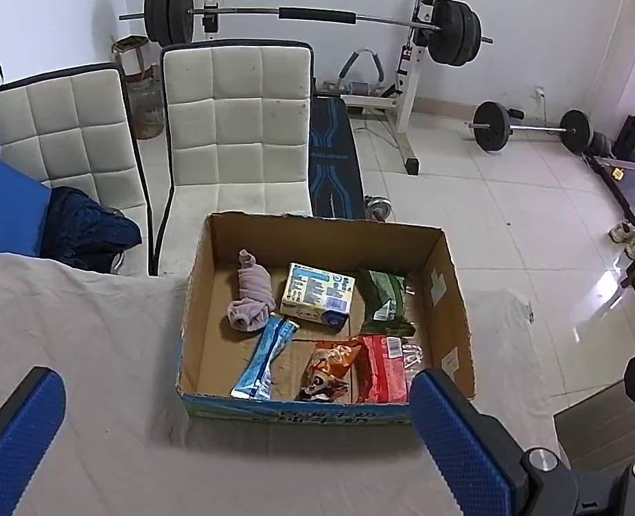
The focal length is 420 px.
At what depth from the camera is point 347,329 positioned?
58.6cm

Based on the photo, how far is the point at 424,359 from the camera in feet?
1.853

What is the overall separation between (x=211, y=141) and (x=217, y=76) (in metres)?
0.188

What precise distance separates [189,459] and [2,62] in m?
1.091

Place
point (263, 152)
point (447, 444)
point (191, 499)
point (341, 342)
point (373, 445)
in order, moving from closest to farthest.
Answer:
point (447, 444)
point (191, 499)
point (373, 445)
point (341, 342)
point (263, 152)

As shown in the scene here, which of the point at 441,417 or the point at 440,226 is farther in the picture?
the point at 440,226

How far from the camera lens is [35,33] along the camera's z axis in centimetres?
94.5

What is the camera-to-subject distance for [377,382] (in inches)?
19.78

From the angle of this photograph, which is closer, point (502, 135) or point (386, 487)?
point (386, 487)

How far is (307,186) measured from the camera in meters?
1.218

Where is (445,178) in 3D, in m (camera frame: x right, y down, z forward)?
(0.654, -0.386, 2.022)

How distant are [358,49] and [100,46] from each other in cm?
127.1

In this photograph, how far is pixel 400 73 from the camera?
6.566ft

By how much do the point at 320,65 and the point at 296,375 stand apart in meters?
1.914

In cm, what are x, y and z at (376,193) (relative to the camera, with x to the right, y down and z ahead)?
(27.2, -28.9, 188.1)

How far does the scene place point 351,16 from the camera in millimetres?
1596

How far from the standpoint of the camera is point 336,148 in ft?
5.742

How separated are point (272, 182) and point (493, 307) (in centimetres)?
76.0

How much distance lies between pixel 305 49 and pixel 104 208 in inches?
26.27

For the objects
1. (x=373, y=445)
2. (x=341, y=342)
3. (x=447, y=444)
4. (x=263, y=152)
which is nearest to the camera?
(x=447, y=444)

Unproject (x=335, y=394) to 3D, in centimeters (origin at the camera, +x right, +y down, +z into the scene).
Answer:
(2.5, 16.3, 48.7)

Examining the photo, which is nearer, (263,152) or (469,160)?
(263,152)

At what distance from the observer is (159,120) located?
196.4cm
